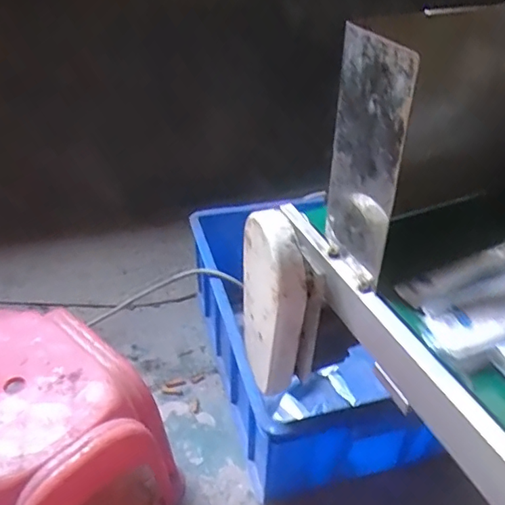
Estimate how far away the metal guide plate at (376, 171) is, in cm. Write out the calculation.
Edges: (385, 37), (359, 274)
True size ≈ 20.3 cm
Apparent size = √((385 - 359)² + (274 - 37)²) = 238 px
Focal length ≈ 520 px
Distance = focal length × true size / apparent size = 520 × 20.3 / 238 = 44.4 cm
